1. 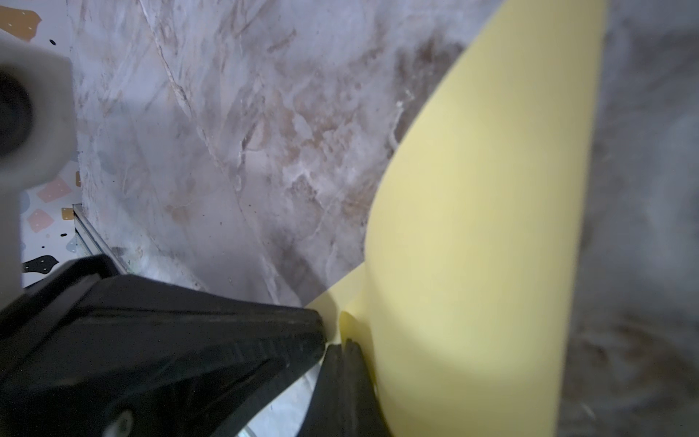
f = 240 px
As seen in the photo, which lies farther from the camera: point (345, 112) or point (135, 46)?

Point (135, 46).

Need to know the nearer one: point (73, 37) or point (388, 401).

Point (388, 401).

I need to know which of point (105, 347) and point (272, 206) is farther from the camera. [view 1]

Point (272, 206).

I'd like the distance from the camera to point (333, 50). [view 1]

~3.6 inches.

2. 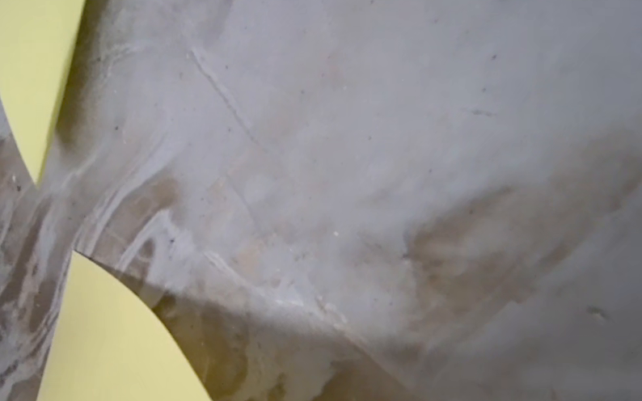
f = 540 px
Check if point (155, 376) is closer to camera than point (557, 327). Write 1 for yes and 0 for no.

0

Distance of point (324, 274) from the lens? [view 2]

~5.2 inches.

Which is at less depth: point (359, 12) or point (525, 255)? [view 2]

Point (525, 255).

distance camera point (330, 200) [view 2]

~5.3 inches.

